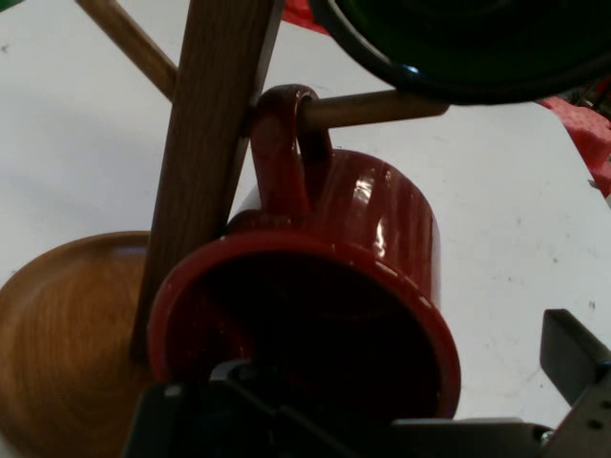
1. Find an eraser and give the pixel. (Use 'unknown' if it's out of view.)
unknown
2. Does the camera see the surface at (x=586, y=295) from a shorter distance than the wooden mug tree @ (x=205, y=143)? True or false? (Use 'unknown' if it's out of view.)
False.
